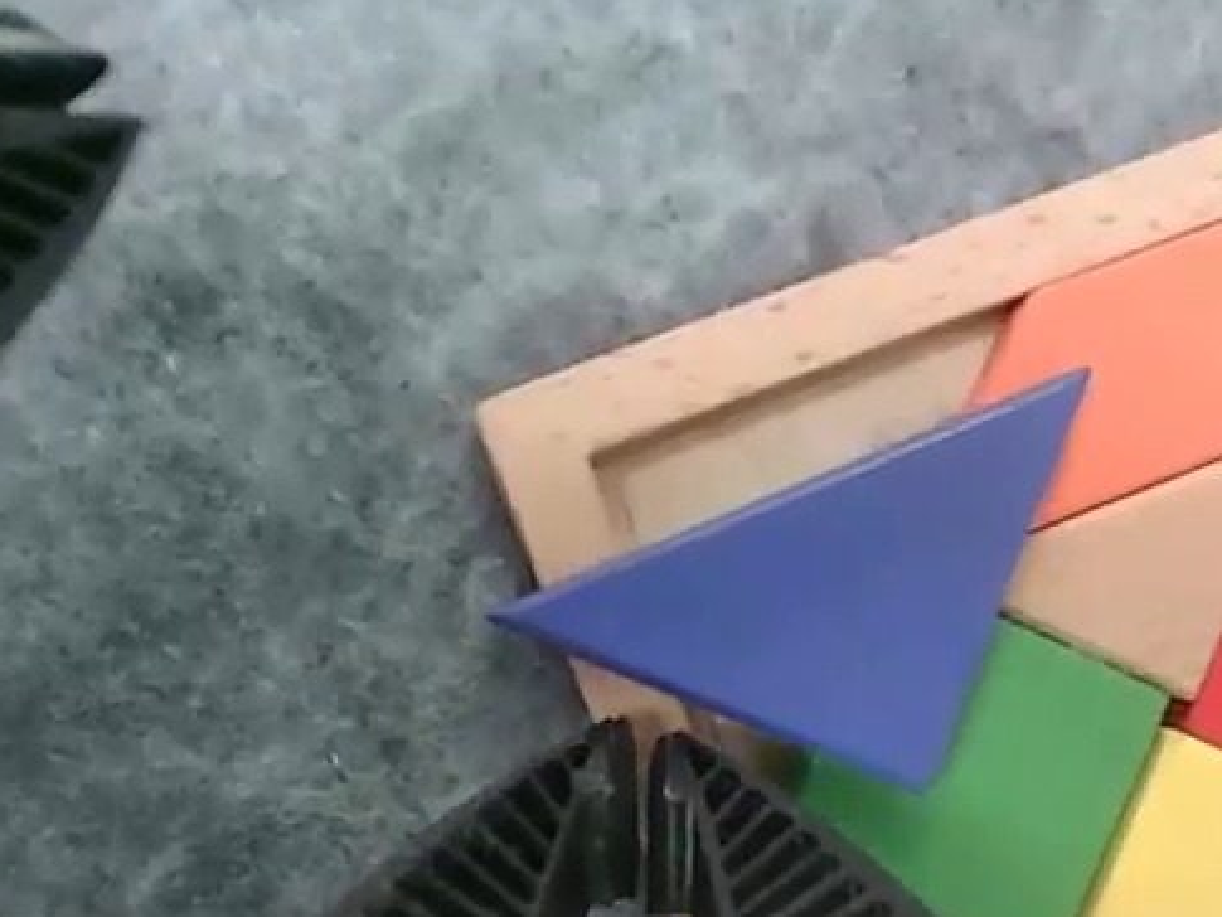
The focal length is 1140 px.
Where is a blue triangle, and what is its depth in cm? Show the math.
Location: (830, 608)
Edges: (787, 489), (907, 786)
Size in pixels = √((907 - 787)² + (786 - 489)²) = 320 px
Physical size ≈ 3.4 cm
Depth = focal length × physical size / size in pixels = 1140 × 3.4 / 320 = 12.1 cm
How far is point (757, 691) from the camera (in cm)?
11.9
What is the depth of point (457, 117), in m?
0.132
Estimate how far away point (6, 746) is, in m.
0.127
